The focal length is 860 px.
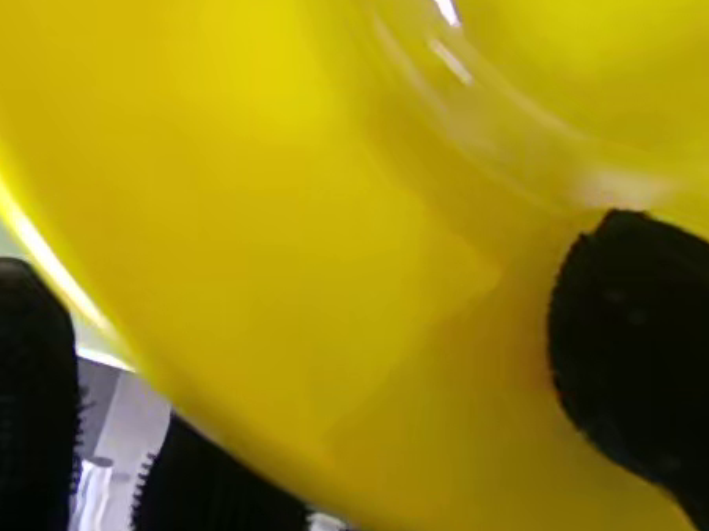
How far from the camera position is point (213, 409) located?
9.4cm

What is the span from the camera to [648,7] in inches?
5.47

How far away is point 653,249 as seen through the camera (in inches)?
3.41

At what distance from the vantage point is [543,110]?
0.142 metres

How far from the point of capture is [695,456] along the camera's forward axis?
70 mm

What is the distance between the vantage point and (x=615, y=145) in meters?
0.143

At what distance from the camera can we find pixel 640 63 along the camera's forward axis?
14.1 cm
